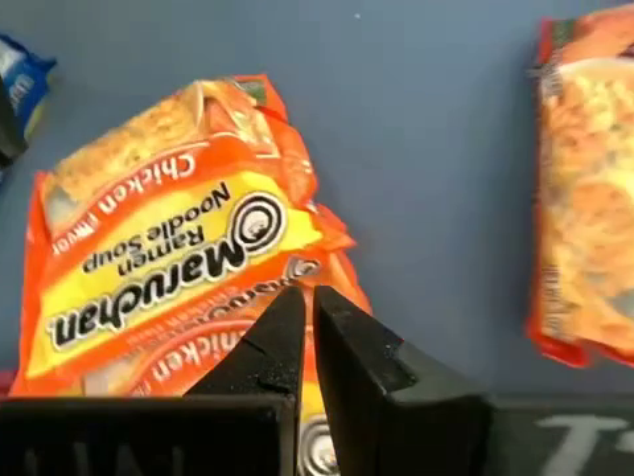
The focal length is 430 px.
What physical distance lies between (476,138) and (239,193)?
0.105 m

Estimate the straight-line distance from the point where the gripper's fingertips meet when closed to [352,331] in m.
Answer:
0.030

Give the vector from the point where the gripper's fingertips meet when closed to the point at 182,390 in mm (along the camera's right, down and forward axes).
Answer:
(-49, 37, 44)

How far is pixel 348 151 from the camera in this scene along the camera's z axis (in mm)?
200

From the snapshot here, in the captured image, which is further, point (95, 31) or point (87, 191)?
point (95, 31)

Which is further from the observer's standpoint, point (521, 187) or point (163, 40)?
point (163, 40)

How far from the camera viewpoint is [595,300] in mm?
152

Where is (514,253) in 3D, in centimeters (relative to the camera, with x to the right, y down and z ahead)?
(7.9, 0.6, 18.3)

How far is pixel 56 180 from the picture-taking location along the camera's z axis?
19.1cm

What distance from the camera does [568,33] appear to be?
16.3 cm

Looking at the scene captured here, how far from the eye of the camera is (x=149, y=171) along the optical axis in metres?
0.174

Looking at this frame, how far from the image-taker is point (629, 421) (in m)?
0.039

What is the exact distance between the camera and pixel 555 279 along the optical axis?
0.157 metres

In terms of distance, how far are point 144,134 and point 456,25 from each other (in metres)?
0.147

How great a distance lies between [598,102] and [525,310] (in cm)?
8.0

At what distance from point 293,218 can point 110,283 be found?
0.074m

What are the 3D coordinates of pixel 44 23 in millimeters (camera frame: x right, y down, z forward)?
(-166, -131, 245)

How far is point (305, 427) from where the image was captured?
0.142 m

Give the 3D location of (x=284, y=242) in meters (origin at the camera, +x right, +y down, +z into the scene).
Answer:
(-0.011, 0.002, 0.143)

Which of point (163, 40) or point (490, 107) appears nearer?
point (490, 107)

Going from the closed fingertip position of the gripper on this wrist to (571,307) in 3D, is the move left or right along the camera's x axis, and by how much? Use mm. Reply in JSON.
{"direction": "right", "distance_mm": 86}

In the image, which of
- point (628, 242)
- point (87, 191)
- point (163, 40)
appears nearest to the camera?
point (628, 242)

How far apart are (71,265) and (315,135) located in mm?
121

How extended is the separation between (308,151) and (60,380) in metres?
0.140

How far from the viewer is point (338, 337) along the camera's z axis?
0.257ft

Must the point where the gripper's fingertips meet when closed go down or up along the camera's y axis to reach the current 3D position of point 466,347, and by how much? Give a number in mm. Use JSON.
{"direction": "down", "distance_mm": 26}

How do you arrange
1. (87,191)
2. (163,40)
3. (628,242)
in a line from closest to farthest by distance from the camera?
(628,242) → (87,191) → (163,40)
